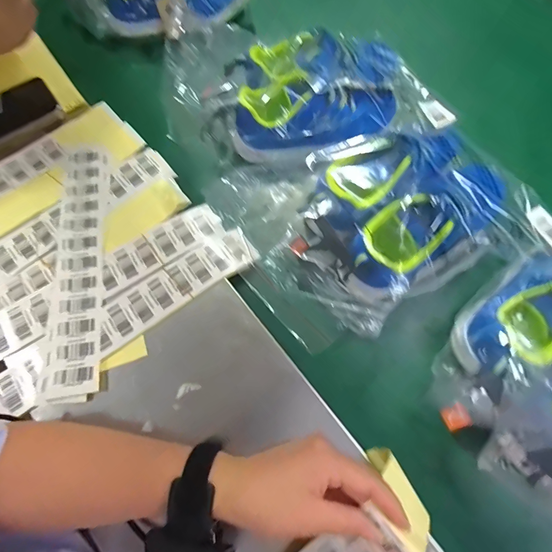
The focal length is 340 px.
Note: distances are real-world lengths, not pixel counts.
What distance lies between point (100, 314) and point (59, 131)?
10.90 inches

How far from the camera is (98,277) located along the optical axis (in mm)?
388

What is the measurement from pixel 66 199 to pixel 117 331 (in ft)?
0.613

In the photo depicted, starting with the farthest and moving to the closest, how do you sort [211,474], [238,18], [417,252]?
[238,18], [417,252], [211,474]

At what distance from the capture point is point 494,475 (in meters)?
0.320

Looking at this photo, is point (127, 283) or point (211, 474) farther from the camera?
point (127, 283)

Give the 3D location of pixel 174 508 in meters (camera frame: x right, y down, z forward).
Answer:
(-0.081, 0.182, 0.273)

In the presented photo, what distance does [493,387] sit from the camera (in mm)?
323

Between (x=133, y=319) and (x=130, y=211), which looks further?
(x=130, y=211)

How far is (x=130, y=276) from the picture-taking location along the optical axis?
0.391 m

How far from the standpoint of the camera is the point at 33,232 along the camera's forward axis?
399 mm

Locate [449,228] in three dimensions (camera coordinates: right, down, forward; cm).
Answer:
(17.6, -4.9, 35.0)

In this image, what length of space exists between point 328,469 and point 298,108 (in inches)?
15.16

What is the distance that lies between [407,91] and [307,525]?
48.8 centimetres

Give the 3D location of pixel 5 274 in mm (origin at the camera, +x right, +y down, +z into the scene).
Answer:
(-313, -2, 386)

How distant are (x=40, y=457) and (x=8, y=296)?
19.5cm

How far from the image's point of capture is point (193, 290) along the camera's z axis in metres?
0.384

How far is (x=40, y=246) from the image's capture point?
398 mm

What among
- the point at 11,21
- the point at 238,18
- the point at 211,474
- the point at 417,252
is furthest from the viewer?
the point at 238,18

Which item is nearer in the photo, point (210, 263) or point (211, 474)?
point (211, 474)

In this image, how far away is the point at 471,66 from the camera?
95.1 centimetres

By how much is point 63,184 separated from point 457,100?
1.110 meters

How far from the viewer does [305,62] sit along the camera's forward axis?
45.2 centimetres
